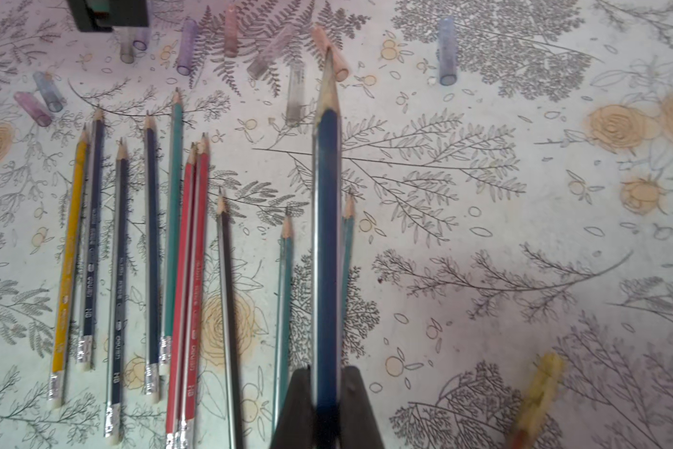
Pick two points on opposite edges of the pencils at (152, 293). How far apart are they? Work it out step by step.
Actual span ≈ 18.1 cm
Edge pixels: (152, 118), (152, 400)
Span in pixels = 400 - 118 = 282 px
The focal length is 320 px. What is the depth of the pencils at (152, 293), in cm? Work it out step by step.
Distance from the camera = focal length * actual span / span in pixels = 320 * 18.1 / 282 = 20.5 cm
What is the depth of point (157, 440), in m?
0.177
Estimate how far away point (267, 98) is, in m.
0.236
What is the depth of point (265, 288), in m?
0.192
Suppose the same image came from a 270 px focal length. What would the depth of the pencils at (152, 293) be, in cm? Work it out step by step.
Distance from the camera = focal length * actual span / span in pixels = 270 * 18.1 / 282 = 17.3 cm
